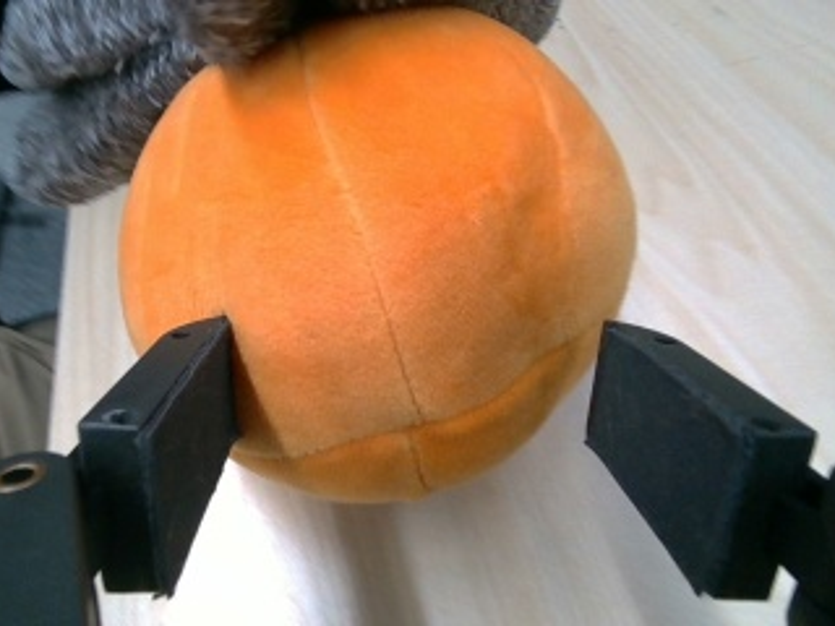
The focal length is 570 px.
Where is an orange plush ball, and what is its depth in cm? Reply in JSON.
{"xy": [371, 249], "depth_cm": 10.0}
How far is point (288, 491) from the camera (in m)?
0.172
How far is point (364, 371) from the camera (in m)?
0.104
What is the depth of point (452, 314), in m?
0.103
